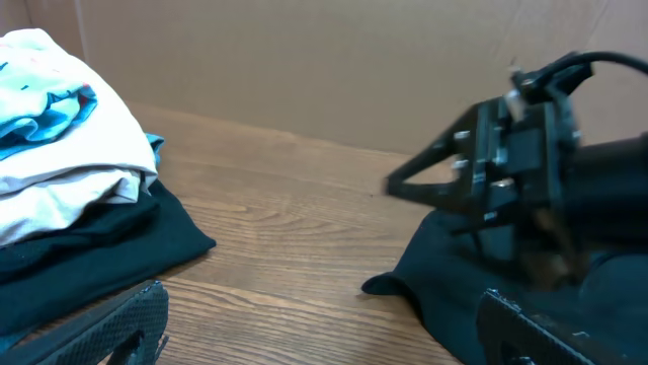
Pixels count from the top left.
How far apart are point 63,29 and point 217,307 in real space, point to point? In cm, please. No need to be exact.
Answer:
approximately 58 centimeters
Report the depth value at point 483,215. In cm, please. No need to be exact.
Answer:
approximately 15 centimeters
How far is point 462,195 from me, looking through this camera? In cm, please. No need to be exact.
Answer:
approximately 16 centimeters
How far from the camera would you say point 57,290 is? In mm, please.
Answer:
approximately 231 millimeters
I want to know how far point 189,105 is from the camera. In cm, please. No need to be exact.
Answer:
approximately 60 centimeters
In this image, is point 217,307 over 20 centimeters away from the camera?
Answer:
yes
